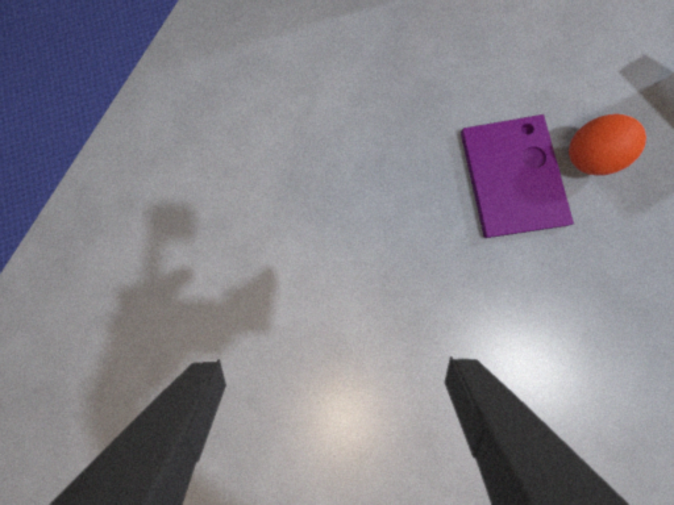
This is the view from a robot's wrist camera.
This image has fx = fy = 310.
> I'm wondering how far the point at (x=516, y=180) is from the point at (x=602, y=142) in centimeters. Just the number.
7
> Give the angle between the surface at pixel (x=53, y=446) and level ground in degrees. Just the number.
0
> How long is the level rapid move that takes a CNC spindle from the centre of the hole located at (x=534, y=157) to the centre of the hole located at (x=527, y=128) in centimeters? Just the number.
3
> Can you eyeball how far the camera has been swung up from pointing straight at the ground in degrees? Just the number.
10
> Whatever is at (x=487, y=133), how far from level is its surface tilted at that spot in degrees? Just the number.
0
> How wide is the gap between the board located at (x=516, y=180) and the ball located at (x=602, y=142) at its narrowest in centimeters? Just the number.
1
